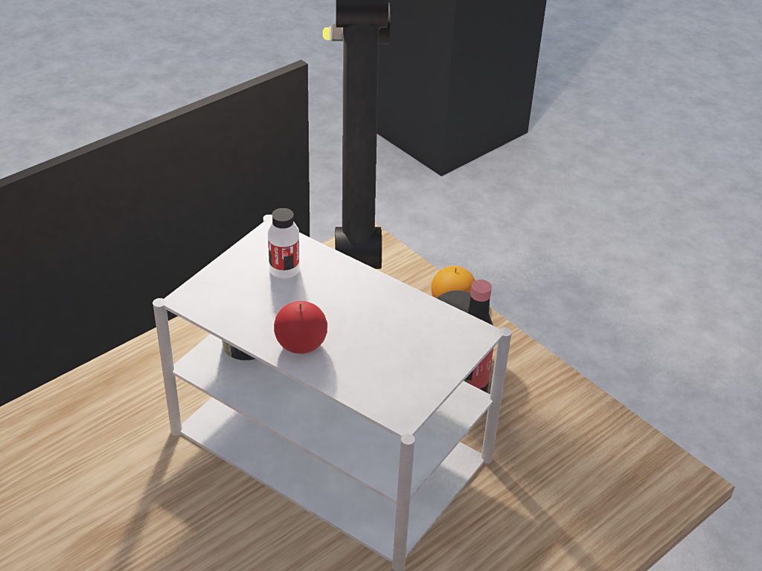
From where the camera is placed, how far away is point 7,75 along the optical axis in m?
3.641

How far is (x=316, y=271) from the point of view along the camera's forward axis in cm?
159.8

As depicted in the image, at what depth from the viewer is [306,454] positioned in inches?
66.16

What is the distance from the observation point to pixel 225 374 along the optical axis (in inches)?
63.75

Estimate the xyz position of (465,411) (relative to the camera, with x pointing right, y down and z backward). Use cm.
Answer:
(12.0, 17.9, -158.0)

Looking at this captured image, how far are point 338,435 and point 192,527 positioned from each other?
0.835 feet

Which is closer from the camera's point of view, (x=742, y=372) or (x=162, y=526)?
(x=162, y=526)

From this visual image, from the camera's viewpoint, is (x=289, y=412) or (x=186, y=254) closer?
(x=289, y=412)

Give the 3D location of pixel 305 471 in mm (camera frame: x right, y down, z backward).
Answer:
(-113, 277, -1657)

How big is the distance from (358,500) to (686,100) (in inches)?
97.26

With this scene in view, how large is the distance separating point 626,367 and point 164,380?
1.426 m

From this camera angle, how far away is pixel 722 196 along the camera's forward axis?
128.55 inches

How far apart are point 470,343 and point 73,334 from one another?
88.0cm

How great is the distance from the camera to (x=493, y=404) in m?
1.600

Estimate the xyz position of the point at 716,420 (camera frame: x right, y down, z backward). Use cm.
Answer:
(78.6, 31.6, -259.8)

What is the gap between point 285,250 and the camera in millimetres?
1549

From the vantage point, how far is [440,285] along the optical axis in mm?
1902

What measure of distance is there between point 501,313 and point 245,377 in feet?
4.390

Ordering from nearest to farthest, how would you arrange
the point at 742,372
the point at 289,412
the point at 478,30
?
the point at 289,412
the point at 742,372
the point at 478,30

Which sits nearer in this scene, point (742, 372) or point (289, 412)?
point (289, 412)

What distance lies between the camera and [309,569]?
5.035 feet

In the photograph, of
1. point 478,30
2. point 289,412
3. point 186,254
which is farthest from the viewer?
point 478,30

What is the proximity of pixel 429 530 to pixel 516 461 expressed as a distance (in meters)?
0.190
